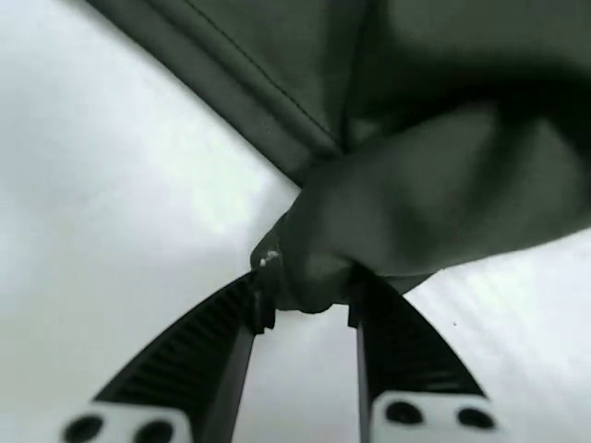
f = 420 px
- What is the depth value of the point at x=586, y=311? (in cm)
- Depth: 13.1 cm.
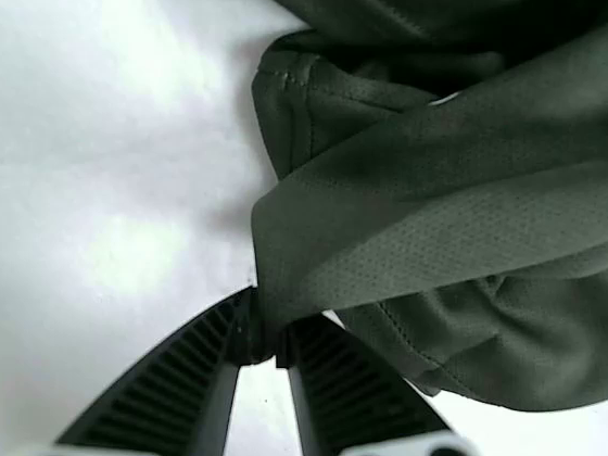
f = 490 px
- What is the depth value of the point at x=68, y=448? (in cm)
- Depth: 7.5 cm.
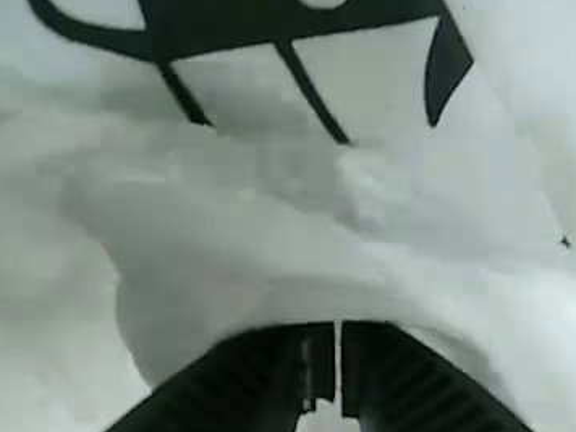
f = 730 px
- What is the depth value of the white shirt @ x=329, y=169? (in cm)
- Depth: 13.3 cm.
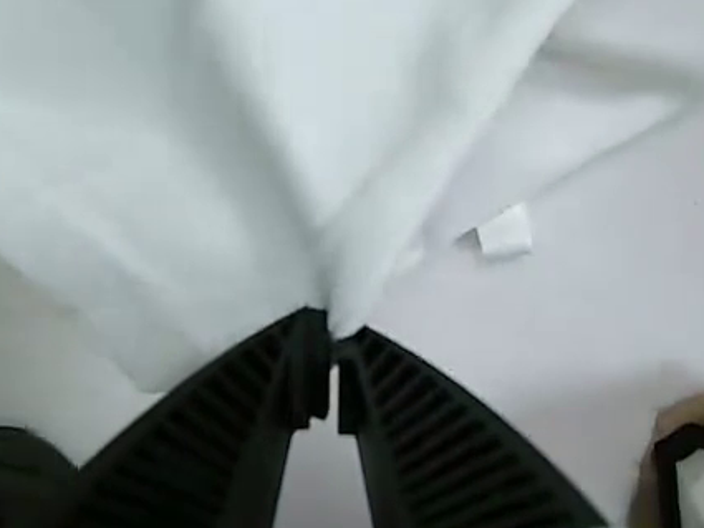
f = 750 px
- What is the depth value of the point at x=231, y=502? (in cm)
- Depth: 8.7 cm.
